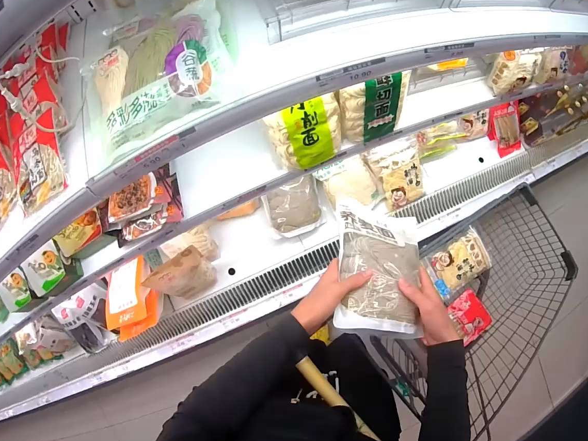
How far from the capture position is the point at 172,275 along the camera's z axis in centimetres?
84.6

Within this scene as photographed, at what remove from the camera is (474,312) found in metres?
0.921

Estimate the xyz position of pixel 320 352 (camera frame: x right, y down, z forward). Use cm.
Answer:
(6.5, 36.7, 83.1)

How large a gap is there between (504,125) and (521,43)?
70.2 cm

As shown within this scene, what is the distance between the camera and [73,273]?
2.010ft

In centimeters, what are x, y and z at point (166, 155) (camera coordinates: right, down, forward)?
(-16.8, -8.4, 38.4)

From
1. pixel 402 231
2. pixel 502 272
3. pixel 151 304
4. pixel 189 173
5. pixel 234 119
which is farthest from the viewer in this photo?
pixel 502 272

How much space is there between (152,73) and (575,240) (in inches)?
70.44

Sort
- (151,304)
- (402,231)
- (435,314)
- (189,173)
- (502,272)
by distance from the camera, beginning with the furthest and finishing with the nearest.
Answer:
(502,272) > (151,304) > (189,173) > (402,231) > (435,314)

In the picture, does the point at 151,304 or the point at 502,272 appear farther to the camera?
the point at 502,272

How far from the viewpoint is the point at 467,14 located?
1.264 ft

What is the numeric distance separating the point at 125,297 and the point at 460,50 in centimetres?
100.8

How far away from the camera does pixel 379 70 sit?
0.388 meters

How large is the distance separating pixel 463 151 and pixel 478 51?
2.349 feet

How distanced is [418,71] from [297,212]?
0.533 metres

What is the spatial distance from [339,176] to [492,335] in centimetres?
72.2

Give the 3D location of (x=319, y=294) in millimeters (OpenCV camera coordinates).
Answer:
(35, 102, 434)

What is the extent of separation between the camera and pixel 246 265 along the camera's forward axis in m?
0.991

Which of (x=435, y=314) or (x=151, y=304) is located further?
(x=151, y=304)

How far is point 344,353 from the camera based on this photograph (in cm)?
81.4

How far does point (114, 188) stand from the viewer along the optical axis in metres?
0.385

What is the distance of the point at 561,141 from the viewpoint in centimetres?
99.6
